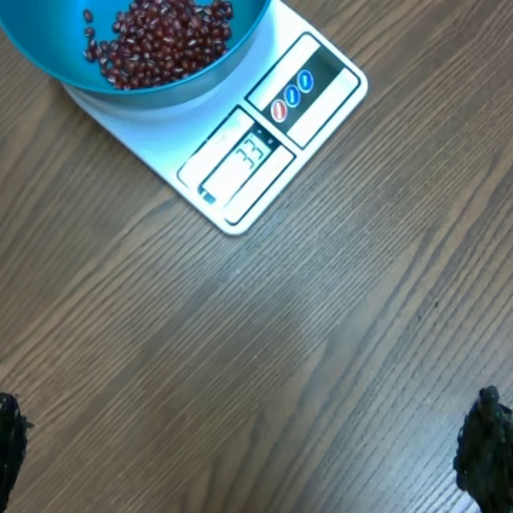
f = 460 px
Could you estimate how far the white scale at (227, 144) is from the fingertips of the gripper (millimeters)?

Roughly 255 mm.

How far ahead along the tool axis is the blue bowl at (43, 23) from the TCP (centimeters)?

Roughly 25.6 cm.

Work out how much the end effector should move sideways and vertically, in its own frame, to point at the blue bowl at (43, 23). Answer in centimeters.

13.1 cm to the left, 7.8 cm up.

